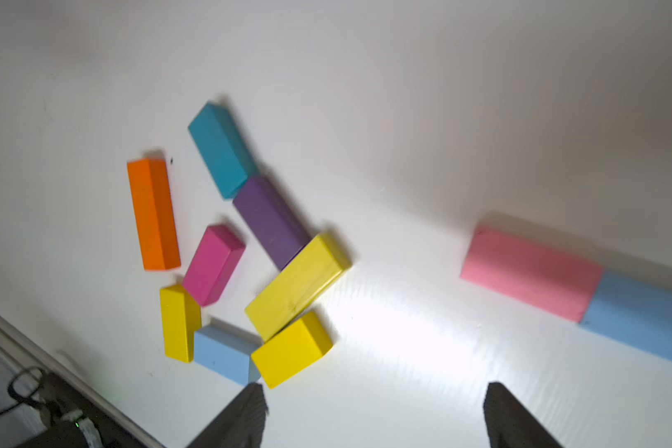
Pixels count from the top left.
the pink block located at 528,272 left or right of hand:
right
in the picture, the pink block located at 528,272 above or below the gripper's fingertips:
above
